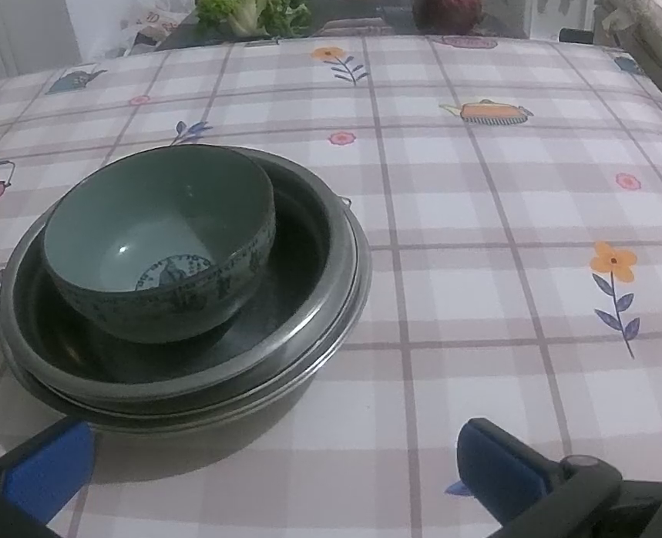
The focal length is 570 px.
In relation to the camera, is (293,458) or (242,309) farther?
(242,309)

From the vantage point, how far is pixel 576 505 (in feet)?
0.243

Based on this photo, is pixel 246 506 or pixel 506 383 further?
pixel 506 383

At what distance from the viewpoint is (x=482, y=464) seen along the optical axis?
0.380ft

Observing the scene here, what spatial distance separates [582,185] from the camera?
38.8 cm

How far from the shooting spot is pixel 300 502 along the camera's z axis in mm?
228

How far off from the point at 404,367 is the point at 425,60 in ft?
1.283

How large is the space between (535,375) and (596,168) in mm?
212

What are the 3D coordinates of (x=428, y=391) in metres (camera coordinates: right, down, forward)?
(0.047, 0.058, 0.268)

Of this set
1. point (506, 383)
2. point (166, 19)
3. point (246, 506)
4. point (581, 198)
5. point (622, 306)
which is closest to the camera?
point (246, 506)

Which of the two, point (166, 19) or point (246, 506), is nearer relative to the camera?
point (246, 506)

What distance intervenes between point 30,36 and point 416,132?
5.502 feet

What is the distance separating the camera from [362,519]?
0.726 feet

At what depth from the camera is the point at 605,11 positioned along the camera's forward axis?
75.6cm

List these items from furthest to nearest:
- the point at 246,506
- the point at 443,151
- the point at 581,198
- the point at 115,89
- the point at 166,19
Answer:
the point at 166,19
the point at 115,89
the point at 443,151
the point at 581,198
the point at 246,506

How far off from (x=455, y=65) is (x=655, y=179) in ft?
0.805

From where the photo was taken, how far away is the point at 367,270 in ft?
0.915

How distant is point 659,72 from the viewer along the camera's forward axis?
573 mm

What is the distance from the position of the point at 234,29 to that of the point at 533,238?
1.871 ft

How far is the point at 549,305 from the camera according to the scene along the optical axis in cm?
30.5

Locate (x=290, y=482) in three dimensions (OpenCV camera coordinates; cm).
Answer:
(-1.6, 9.2, 23.5)

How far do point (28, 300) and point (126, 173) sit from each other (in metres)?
0.090

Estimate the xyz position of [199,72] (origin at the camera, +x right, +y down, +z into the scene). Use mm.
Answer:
(-134, -208, 568)
